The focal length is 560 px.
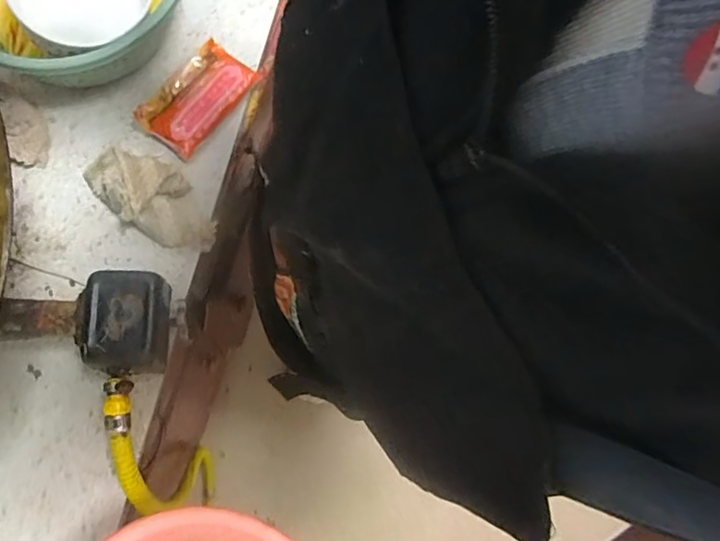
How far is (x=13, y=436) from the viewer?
1.711 feet

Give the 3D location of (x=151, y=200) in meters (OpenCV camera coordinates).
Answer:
(-0.221, -0.075, 0.564)

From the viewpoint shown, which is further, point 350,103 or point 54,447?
point 54,447

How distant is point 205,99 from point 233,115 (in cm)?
3.7

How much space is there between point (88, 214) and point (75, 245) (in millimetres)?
39

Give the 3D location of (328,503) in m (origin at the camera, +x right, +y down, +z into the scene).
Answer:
(-0.074, 0.497, 1.208)

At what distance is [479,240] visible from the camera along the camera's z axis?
0.206m

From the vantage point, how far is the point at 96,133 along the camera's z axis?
1.980ft

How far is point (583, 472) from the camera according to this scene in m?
0.228

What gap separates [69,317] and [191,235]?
0.506ft

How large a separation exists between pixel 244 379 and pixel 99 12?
83.7 cm

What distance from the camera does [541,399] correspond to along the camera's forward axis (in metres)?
0.227

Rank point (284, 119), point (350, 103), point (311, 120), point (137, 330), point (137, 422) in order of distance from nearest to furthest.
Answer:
point (350, 103)
point (311, 120)
point (284, 119)
point (137, 330)
point (137, 422)

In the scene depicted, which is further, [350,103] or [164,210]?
[164,210]

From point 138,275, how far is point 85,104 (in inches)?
10.32

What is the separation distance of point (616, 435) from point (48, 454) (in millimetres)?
521

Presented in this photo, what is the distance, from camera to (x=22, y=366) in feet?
1.758

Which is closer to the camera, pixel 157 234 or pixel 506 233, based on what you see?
pixel 506 233

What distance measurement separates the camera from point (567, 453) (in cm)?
22.9

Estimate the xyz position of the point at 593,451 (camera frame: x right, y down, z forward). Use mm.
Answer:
(83, 67, 225)

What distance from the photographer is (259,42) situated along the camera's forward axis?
0.670 m

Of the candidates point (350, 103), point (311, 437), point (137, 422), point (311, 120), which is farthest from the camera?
point (311, 437)

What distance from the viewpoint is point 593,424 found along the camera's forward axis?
0.223 metres
